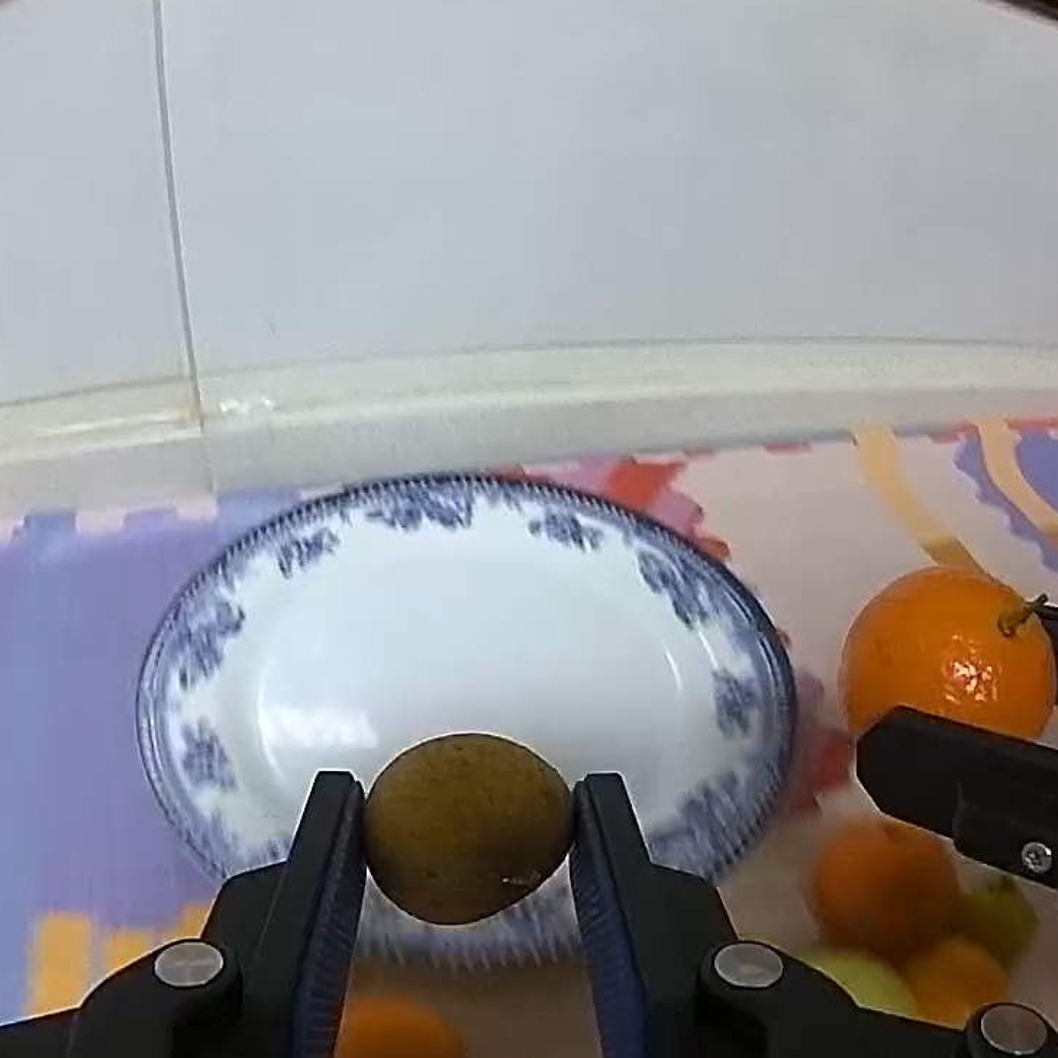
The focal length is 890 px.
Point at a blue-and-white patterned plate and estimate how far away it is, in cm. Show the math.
Location: (384, 618)
Edges: (141, 676), (792, 676)
Size in pixels = 792 - 141 = 651 px
Physical size: about 22.1 cm
Distance from the camera = focal length * physical size / size in pixels = 890 * 22.1 / 651 = 30.2 cm
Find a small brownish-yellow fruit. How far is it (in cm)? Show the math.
Location: (464, 821)
Edges: (365, 829), (570, 829)
Size in pixels = 570 - 365 = 205 px
Physical size: about 2.6 cm
Distance from the camera = focal length * physical size / size in pixels = 890 * 2.6 / 205 = 11.3 cm
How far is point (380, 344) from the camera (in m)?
0.36
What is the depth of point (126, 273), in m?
0.32
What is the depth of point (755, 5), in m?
0.29
